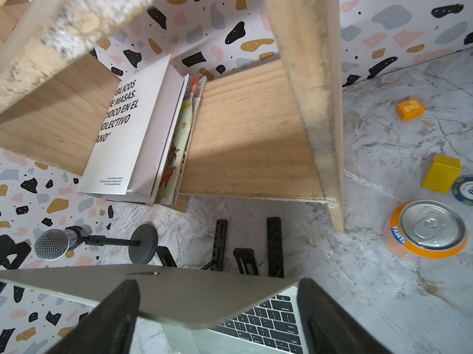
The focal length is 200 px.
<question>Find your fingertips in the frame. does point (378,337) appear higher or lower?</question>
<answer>lower</answer>
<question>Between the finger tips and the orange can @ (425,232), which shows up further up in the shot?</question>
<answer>the orange can @ (425,232)</answer>
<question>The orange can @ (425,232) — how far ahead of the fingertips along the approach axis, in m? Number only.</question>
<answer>0.115</answer>
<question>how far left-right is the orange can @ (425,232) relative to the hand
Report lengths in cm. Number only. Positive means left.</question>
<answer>-23.4</answer>
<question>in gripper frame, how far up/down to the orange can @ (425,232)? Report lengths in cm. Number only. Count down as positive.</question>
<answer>6.8</answer>
